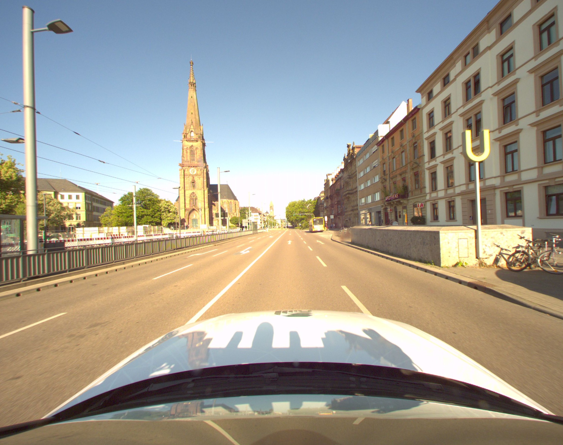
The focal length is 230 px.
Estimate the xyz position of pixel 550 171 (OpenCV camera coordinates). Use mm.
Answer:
(16748, -3146, 13527)

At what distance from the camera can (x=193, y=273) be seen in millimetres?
8386

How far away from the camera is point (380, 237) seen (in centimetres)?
1234

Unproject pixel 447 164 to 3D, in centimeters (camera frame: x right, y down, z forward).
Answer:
(1691, -586, 2258)

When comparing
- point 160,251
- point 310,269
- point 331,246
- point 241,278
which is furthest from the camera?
point 331,246

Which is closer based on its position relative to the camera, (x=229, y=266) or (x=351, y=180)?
(x=229, y=266)

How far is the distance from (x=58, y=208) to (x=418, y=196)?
10186 centimetres

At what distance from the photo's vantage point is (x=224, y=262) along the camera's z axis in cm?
1067

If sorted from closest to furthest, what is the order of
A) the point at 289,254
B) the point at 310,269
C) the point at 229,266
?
1. the point at 310,269
2. the point at 229,266
3. the point at 289,254

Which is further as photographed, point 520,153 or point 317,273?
point 520,153

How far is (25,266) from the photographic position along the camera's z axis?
24.2 feet

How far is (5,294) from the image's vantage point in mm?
6420

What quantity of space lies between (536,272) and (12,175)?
7648cm

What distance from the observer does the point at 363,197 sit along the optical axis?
49.6 m

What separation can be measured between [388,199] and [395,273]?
29993 millimetres

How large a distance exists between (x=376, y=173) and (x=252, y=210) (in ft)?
101

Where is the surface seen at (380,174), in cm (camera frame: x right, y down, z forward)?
(1744, -833, 3946)

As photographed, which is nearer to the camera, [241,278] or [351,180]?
[241,278]

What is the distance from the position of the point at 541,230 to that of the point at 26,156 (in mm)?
25975

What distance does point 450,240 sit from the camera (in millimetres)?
7362

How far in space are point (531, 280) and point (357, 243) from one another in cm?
1149

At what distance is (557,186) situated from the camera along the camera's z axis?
13.4m

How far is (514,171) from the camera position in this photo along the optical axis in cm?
1553
